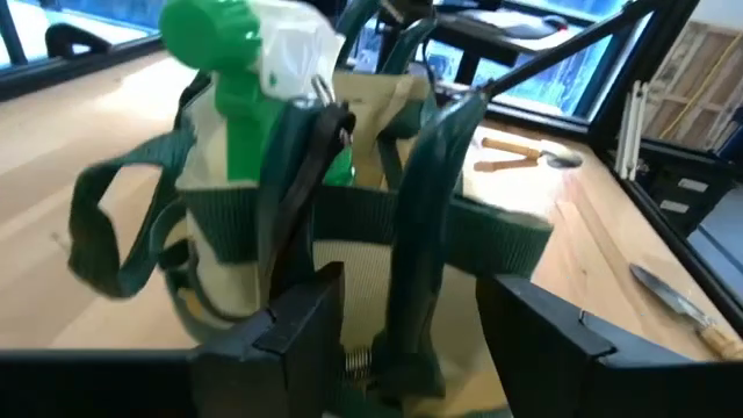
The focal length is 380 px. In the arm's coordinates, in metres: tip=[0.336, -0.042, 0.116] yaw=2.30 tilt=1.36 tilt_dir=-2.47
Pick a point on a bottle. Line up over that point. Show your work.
Bottle: at (238, 99)
Where the gripper would land: (409, 278)
Offset right in the image ≈ -0.054 m
Offset up in the image ≈ 0.012 m
Image right, in the arm's axes = (cos(yaw), sin(yaw)) = (cos(2.30), sin(2.30)) = (-0.666, 0.746)
Image up, in the arm's axes = (-sin(yaw), cos(yaw)) = (-0.746, -0.666)
Move = offset right × image right + offset up × image up = -0.054 × (-0.666, 0.746) + 0.012 × (-0.746, -0.666) = (0.027, -0.048) m
Target = tip + move = (0.336, -0.042) + (0.027, -0.048) = (0.363, -0.090) m
Length of the move = √(0.027² + (-0.048)²) = 0.055 m
Lined up already (within 0.02 m)? 0.055 ≥ 0.02, so no
